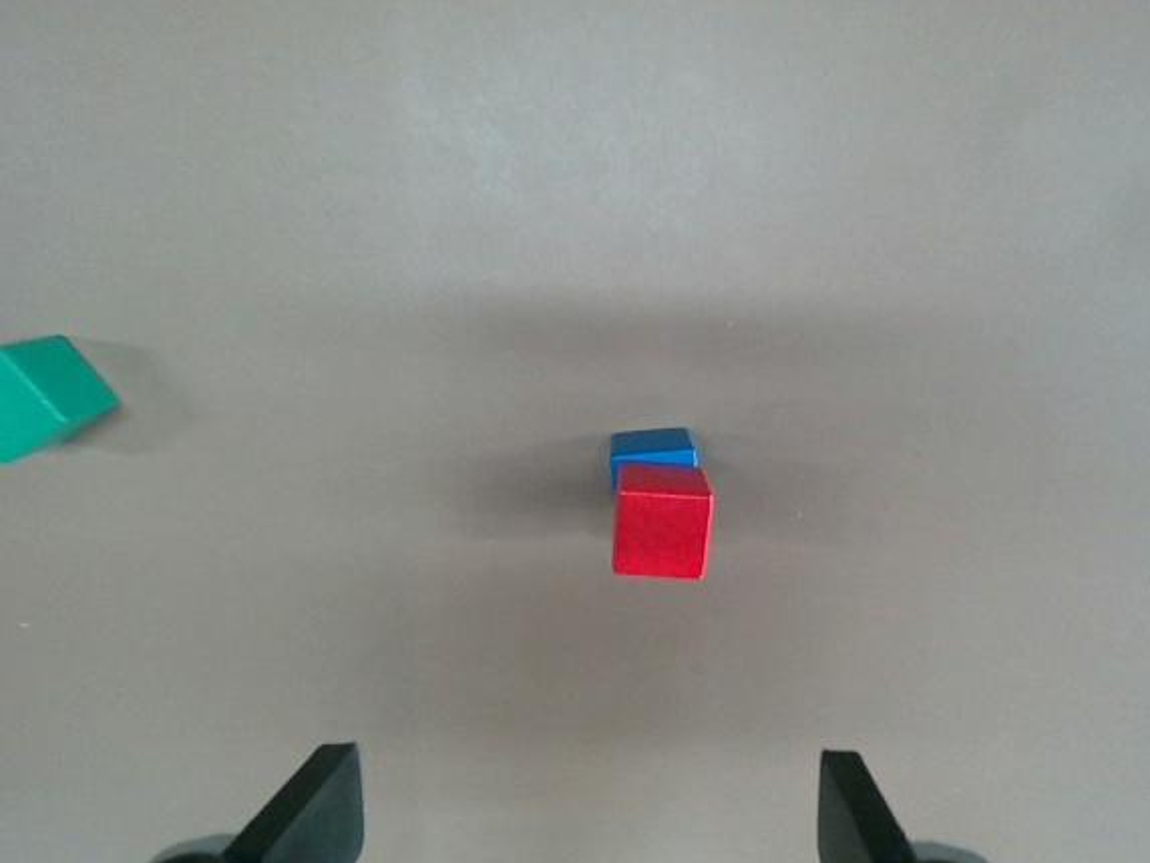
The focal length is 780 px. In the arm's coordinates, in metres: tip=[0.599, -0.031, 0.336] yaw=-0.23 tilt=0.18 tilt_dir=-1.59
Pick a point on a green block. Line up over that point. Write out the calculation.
Green block: pixel (55, 393)
Going straight down, the gripper lands at: (603, 421)
Offset right in the image ≈ -0.301 m
Offset up in the image ≈ 0.033 m
Image right, in the arm's axes = (cos(yaw), sin(yaw)) = (cos(-0.23), sin(-0.23)) = (0.974, -0.228)
Image up, in the arm's axes = (-sin(yaw), cos(yaw)) = (0.228, 0.974)
Move = offset right × image right + offset up × image up = -0.301 × (0.974, -0.228) + 0.033 × (0.228, 0.974) = (-0.286, 0.101) m
New position = tip + move = (0.599, -0.031) + (-0.286, 0.101) = (0.313, 0.070) m
Length of the move = √((-0.286)² + 0.101²) = 0.303 m
Lined up before the move (within 0.02 m)? 0.303 ≥ 0.02, so no
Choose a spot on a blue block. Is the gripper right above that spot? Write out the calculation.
Blue block: pixel (664, 447)
Going straight down, the gripper lands at: (603, 421)
Offset right in the image ≈ 0.035 m
Offset up in the image ≈ -0.008 m
Image right, in the arm's axes = (cos(yaw), sin(yaw)) = (cos(-0.23), sin(-0.23)) = (0.974, -0.228)
Image up, in the arm's axes = (-sin(yaw), cos(yaw)) = (0.228, 0.974)
Move = offset right × image right + offset up × image up = 0.035 × (0.974, -0.228) + (-0.008) × (0.228, 0.974) = (0.032, -0.016) m
New position = tip + move = (0.599, -0.031) + (0.032, -0.016) = (0.631, -0.047) m
Length of the move = √(0.032² + (-0.016)²) = 0.036 m
Lined up (within 0.02 m)? 0.036 ≥ 0.02, so no
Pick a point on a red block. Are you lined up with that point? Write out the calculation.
Red block: pixel (664, 499)
Going straight down, the gripper lands at: (603, 421)
Offset right in the image ≈ 0.030 m
Offset up in the image ≈ -0.021 m
Image right, in the arm's axes = (cos(yaw), sin(yaw)) = (cos(-0.23), sin(-0.23)) = (0.974, -0.228)
Image up, in the arm's axes = (-sin(yaw), cos(yaw)) = (0.228, 0.974)
Move = offset right × image right + offset up × image up = 0.030 × (0.974, -0.228) + (-0.021) × (0.228, 0.974) = (0.024, -0.027) m
New position = tip + move = (0.599, -0.031) + (0.024, -0.027) = (0.623, -0.058) m
Length of the move = √(0.024² + (-0.027)²) = 0.036 m
Lined up (within 0.02 m)? 0.036 ≥ 0.02, so no
